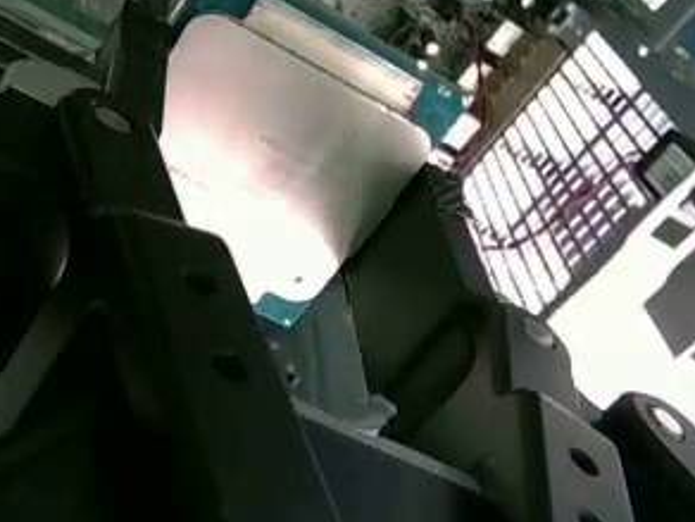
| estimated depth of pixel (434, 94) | 0.14 metres. |
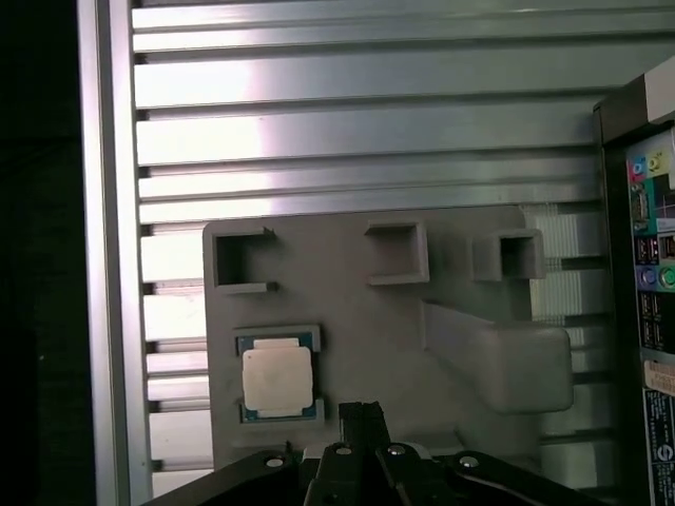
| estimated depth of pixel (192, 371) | 0.28 metres. |
